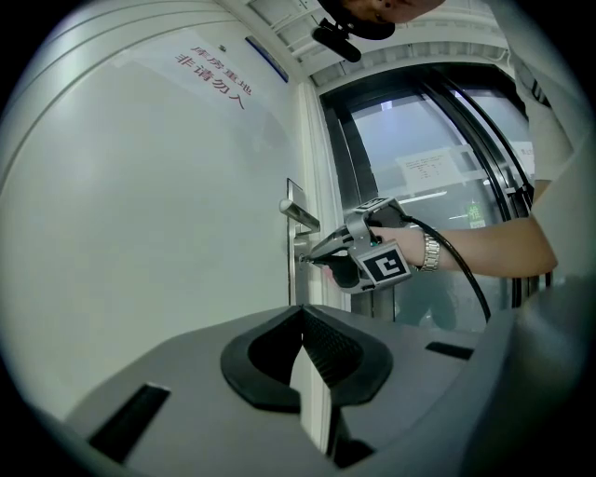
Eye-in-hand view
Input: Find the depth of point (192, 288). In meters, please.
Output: Around 0.132 m.
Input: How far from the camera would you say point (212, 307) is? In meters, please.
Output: Around 0.147 m.
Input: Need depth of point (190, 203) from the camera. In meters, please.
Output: Around 0.144 m.
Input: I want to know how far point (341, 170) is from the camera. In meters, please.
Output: Around 0.742 m.
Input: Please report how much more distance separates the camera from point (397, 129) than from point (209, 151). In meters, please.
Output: Around 0.489 m.
